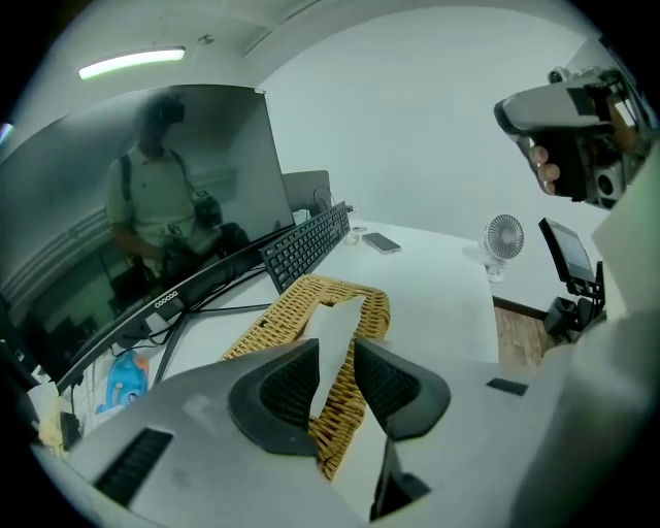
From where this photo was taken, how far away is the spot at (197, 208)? Somewhere near 20.0 cm.
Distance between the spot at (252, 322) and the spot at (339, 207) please Just about 47.1 cm.
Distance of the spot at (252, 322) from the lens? It's 26.9 cm away.
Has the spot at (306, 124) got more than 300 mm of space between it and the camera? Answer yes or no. Yes
